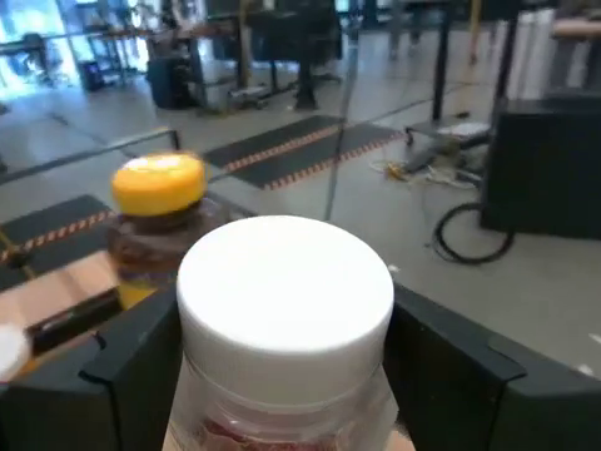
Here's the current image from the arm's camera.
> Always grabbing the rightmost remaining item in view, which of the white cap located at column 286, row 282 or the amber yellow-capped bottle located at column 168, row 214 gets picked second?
the amber yellow-capped bottle
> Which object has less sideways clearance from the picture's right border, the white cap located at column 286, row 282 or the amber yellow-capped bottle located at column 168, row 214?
the white cap
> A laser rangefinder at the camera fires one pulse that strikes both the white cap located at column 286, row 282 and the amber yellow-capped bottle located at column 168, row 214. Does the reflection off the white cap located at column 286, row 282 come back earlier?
yes
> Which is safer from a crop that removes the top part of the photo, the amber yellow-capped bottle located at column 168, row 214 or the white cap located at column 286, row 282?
the white cap
